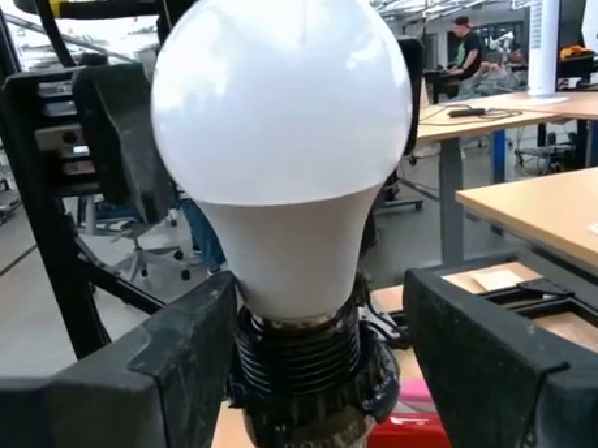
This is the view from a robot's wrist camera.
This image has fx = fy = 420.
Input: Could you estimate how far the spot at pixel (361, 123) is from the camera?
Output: Around 0.084 m.
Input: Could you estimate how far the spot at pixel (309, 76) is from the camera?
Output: Around 0.079 m.
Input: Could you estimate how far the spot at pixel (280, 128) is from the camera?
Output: Around 0.080 m.
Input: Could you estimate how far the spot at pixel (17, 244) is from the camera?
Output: Around 3.562 m.
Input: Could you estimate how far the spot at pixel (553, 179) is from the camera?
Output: Around 1.129 m.
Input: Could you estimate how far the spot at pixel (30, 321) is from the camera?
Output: Around 2.245 m.
